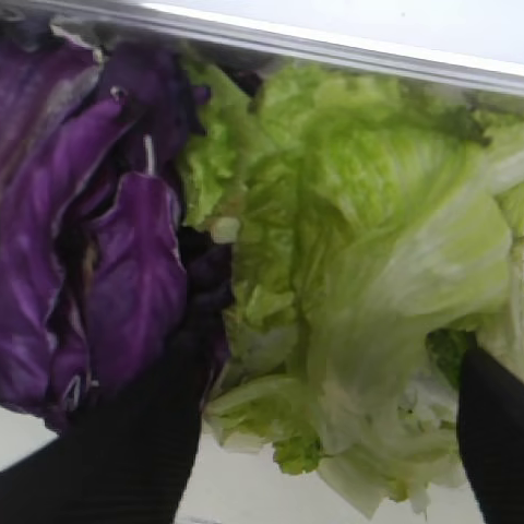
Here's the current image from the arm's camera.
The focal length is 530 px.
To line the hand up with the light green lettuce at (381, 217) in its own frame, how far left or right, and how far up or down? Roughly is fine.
right by 1 centimetre, then up by 3 centimetres
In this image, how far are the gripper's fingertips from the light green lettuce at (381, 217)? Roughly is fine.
approximately 4 centimetres
